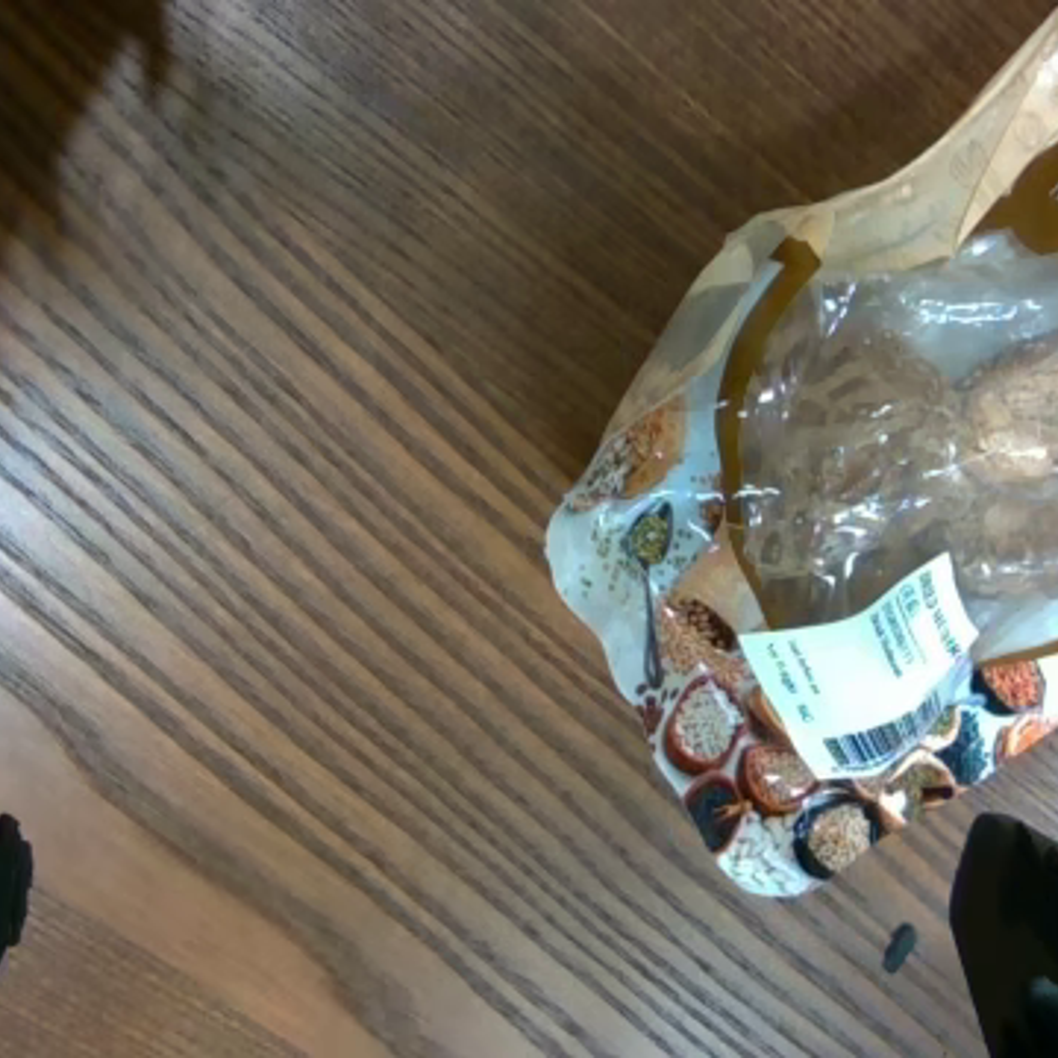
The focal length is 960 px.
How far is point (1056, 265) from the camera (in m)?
0.15
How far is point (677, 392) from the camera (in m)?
0.15
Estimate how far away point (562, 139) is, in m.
0.17
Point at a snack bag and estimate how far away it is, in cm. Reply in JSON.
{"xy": [1018, 412], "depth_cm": 15.1}
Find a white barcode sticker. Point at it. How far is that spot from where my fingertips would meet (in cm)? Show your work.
Where the fingertips would meet: pixel (474, 869), depth: about 9.5 cm
White barcode sticker: pixel (853, 671), depth: about 17.1 cm
Forward = object depth - fingertip depth = 17.1 - 9.5 = 7.6 cm
Right of the fingertips: about 6.7 cm
Down from the fingertips: about -0.8 cm
Distance = sqrt(forward^2 + right^2 + down^2) = sqrt(7.6^2 + 6.7^2 + (-0.8)^2) = 10.2 cm
